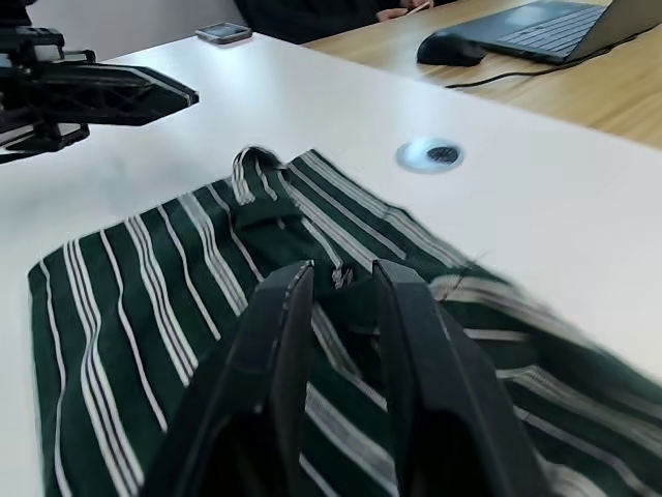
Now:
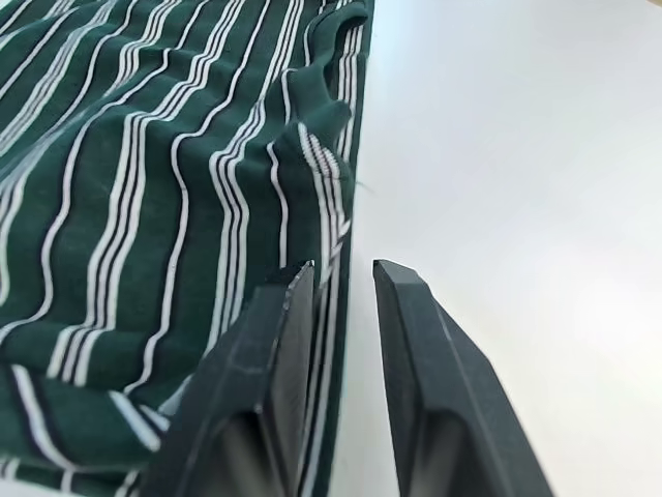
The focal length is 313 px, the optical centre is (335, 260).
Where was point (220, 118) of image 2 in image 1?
hidden
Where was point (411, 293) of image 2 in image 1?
on the gripper
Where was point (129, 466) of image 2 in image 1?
out of view
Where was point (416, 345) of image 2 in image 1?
on the gripper
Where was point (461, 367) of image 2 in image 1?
on the gripper
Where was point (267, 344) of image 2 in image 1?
on the gripper
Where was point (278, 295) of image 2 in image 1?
on the gripper
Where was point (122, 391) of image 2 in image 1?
out of view
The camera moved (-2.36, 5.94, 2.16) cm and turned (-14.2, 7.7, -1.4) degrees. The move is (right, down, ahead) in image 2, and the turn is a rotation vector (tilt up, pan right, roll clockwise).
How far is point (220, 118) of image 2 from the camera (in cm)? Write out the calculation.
Match in image 1: hidden, so can't triangulate
Depth by eye ≈ 15.3 cm
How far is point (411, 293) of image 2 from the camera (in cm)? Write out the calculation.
Match in image 1: it moves with the camera, so can't triangulate
Depth by eye ≈ 7.2 cm
